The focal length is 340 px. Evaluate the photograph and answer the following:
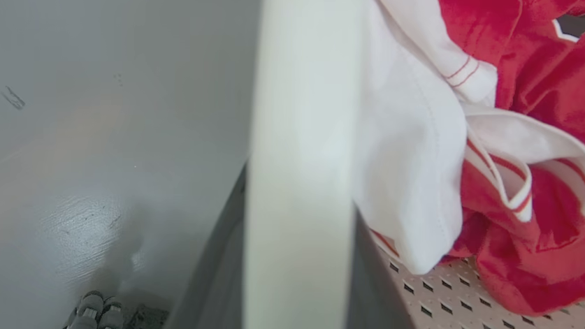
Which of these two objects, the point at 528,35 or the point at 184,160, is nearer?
the point at 528,35

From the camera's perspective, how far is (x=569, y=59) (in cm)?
17.7

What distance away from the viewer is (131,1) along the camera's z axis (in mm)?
310

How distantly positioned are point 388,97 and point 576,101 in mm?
126

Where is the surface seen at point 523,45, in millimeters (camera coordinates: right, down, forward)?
(119, -61, 172)

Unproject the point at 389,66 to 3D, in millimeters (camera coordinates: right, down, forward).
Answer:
(37, -38, 128)

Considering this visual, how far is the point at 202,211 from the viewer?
1.285 ft

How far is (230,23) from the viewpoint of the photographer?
342mm

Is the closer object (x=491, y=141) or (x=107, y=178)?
(x=491, y=141)

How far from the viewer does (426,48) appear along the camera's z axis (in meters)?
0.126

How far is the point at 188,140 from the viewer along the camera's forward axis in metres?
0.363

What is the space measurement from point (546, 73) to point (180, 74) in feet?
0.997

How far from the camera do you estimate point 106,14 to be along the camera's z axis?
0.306 m

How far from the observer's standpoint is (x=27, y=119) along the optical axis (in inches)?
12.34

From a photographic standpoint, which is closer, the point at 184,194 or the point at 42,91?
the point at 42,91

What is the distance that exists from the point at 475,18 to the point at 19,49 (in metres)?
0.364

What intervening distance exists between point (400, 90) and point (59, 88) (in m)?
0.324
